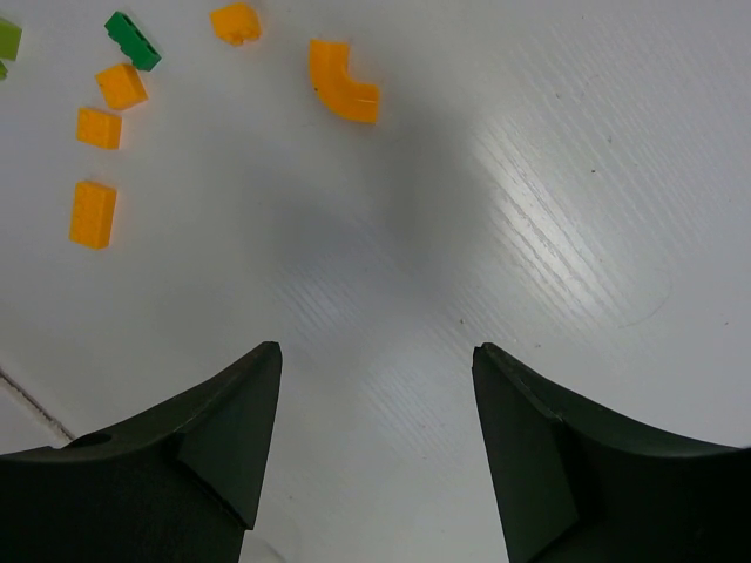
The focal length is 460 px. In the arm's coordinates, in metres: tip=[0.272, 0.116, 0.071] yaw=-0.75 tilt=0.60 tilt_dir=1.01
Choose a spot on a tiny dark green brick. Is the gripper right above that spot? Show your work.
Tiny dark green brick: pixel (123, 32)
Going straight down, the gripper lands at: (399, 283)
Gap right in the image ≈ -0.125 m
Gap up in the image ≈ 0.118 m
Image right, in the arm's axes = (cos(yaw), sin(yaw)) = (cos(-0.75), sin(-0.75)) = (0.732, -0.682)
Image up, in the arm's axes = (-sin(yaw), cos(yaw)) = (0.682, 0.732)
Move = gap right × image right + gap up × image up = -0.125 × (0.732, -0.682) + 0.118 × (0.682, 0.732) = (-0.011, 0.172) m
New position = tip + move = (0.272, 0.116) + (-0.011, 0.172) = (0.261, 0.288) m
Length of the move = √((-0.011)² + 0.172²) = 0.172 m
Lined up (within 0.02 m)? 0.172 ≥ 0.02, so no
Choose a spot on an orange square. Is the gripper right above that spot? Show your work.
Orange square: pixel (100, 128)
Going straight down, the gripper lands at: (399, 283)
Gap right in the image ≈ -0.144 m
Gap up in the image ≈ 0.077 m
Image right, in the arm's axes = (cos(yaw), sin(yaw)) = (cos(-0.75), sin(-0.75)) = (0.732, -0.682)
Image up, in the arm's axes = (-sin(yaw), cos(yaw)) = (0.682, 0.732)
Move = gap right × image right + gap up × image up = -0.144 × (0.732, -0.682) + 0.077 × (0.682, 0.732) = (-0.053, 0.155) m
New position = tip + move = (0.272, 0.116) + (-0.053, 0.155) = (0.219, 0.271) m
Length of the move = √((-0.053)² + 0.155²) = 0.164 m
Lined up (within 0.02 m)? 0.164 ≥ 0.02, so no
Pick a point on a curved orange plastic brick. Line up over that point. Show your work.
Curved orange plastic brick: pixel (353, 100)
Going straight down, the gripper lands at: (399, 283)
Gap right in the image ≈ -0.020 m
Gap up in the image ≈ 0.088 m
Image right, in the arm's axes = (cos(yaw), sin(yaw)) = (cos(-0.75), sin(-0.75)) = (0.732, -0.682)
Image up, in the arm's axes = (-sin(yaw), cos(yaw)) = (0.682, 0.732)
Move = gap right × image right + gap up × image up = -0.020 × (0.732, -0.682) + 0.088 × (0.682, 0.732) = (0.045, 0.078) m
New position = tip + move = (0.272, 0.116) + (0.045, 0.078) = (0.317, 0.194) m
Length of the move = √(0.045² + 0.078²) = 0.090 m
Already lined up (within 0.02 m)? 0.090 ≥ 0.02, so no
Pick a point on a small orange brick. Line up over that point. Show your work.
Small orange brick: pixel (121, 85)
Going straight down, the gripper lands at: (399, 283)
Gap right in the image ≈ -0.130 m
Gap up in the image ≈ 0.096 m
Image right, in the arm's axes = (cos(yaw), sin(yaw)) = (cos(-0.75), sin(-0.75)) = (0.732, -0.682)
Image up, in the arm's axes = (-sin(yaw), cos(yaw)) = (0.682, 0.732)
Move = gap right × image right + gap up × image up = -0.130 × (0.732, -0.682) + 0.096 × (0.682, 0.732) = (-0.030, 0.159) m
New position = tip + move = (0.272, 0.116) + (-0.030, 0.159) = (0.242, 0.275) m
Length of the move = √((-0.030)² + 0.159²) = 0.162 m
Already lined up (within 0.02 m)? 0.162 ≥ 0.02, so no
